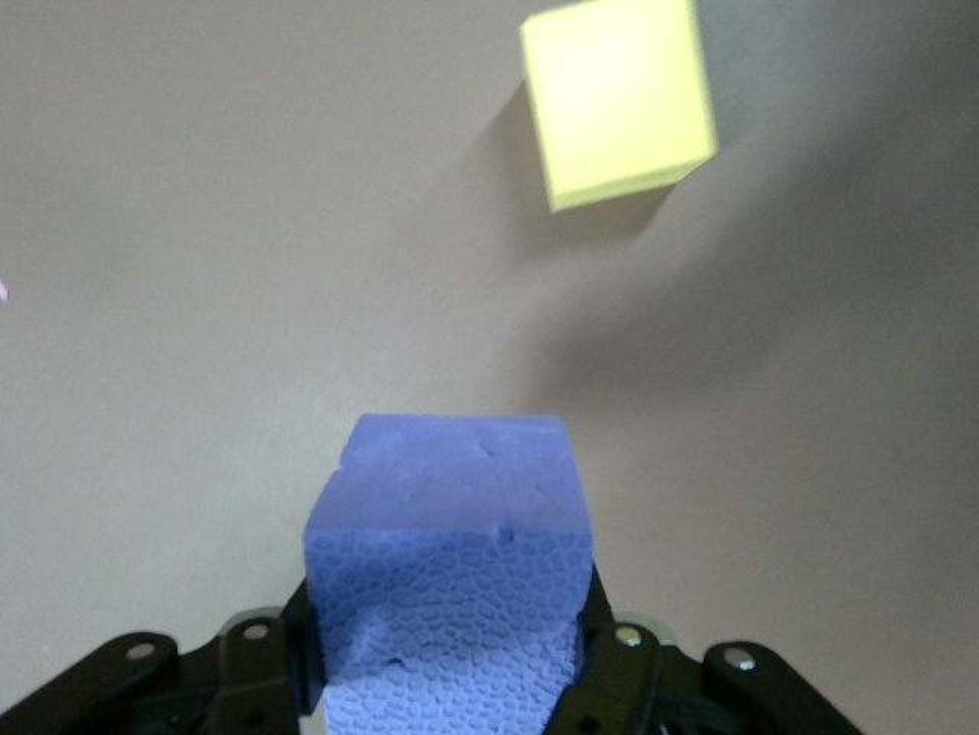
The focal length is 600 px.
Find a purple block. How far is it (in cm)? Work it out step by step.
Pixel: (447, 536)
Edges: (308, 574), (589, 574)
Size in pixels = 589 − 308 = 281 px
Actual size ≈ 5.6 cm
Depth = focal length × actual size ÷ size in pixels = 600 × 5.6 ÷ 281 = 12.0 cm
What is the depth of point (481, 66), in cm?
27.3
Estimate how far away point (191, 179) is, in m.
0.293
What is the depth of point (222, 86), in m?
0.284
